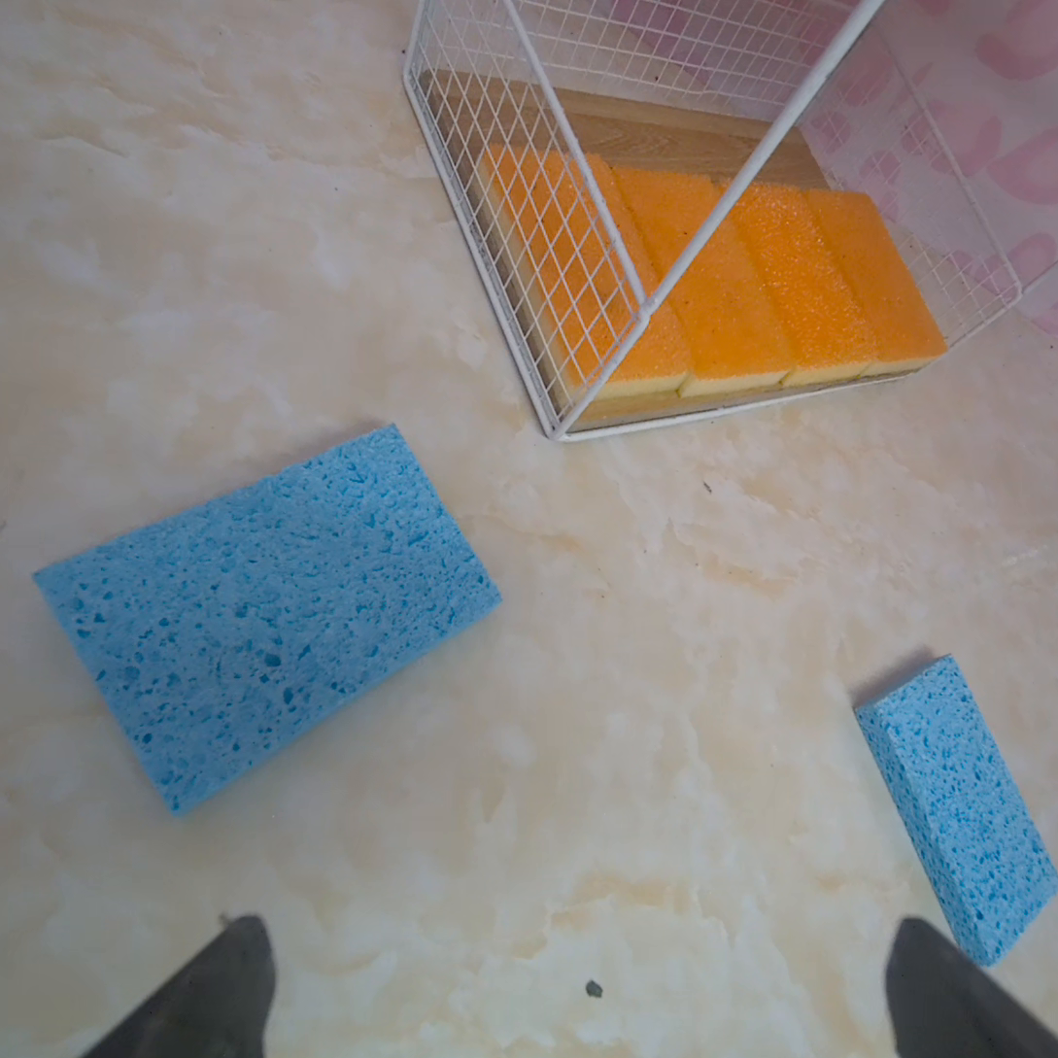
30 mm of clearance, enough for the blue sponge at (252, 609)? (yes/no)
no
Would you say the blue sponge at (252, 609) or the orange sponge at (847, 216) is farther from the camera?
orange sponge
